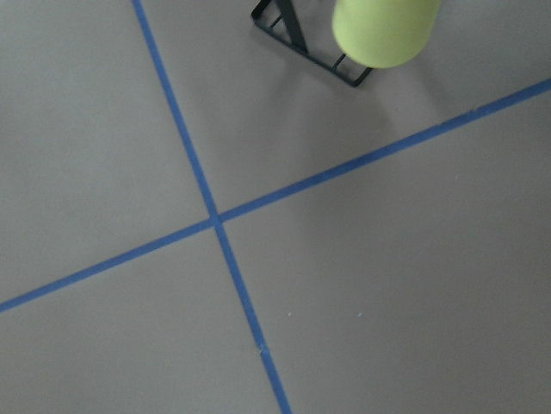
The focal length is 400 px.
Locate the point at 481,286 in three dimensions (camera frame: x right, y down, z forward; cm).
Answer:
(18.4, 6.9, 35.8)

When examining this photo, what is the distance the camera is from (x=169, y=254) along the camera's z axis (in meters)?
0.411

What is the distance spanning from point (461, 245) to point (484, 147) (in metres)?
0.091

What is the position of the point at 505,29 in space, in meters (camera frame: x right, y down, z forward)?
(0.209, -0.163, 0.363)

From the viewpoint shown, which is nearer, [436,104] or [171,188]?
[436,104]

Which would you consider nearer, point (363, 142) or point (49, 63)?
point (363, 142)

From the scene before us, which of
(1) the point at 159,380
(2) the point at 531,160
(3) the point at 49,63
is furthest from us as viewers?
(3) the point at 49,63

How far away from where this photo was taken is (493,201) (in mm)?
359

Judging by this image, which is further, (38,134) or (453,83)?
(38,134)

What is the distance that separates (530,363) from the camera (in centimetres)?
34.9

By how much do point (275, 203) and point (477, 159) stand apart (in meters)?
0.189

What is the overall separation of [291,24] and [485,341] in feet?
1.078

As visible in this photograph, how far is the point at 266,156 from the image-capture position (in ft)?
1.304

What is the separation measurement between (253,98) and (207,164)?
3.18 inches

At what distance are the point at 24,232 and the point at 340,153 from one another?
0.354 metres

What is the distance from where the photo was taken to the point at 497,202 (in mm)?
359

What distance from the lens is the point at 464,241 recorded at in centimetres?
36.2

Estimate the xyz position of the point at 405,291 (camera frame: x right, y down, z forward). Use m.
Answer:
(0.120, 0.076, 0.370)

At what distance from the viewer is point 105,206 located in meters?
0.426

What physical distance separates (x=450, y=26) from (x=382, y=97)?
3.50 inches

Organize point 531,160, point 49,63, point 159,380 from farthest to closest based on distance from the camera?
point 49,63 → point 159,380 → point 531,160

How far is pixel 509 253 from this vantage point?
0.356 m

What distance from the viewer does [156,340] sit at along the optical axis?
1.346 ft
